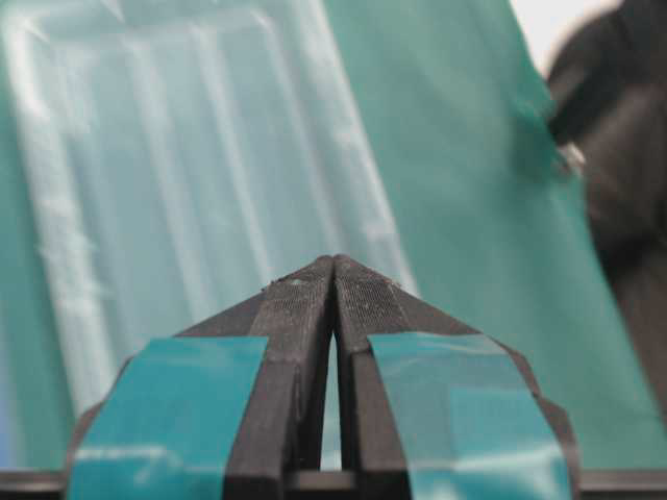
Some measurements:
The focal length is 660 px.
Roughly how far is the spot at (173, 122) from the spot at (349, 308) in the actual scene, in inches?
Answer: Roughly 13.3 inches.
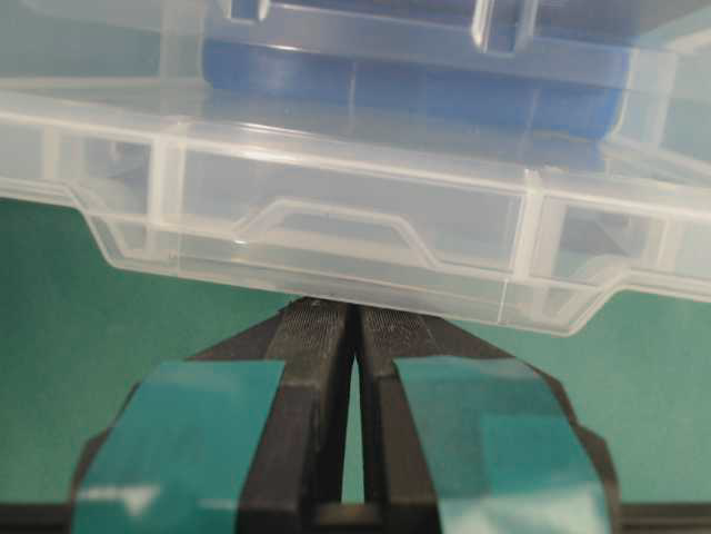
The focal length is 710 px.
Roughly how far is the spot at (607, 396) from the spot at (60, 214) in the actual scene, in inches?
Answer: Roughly 9.7 inches.
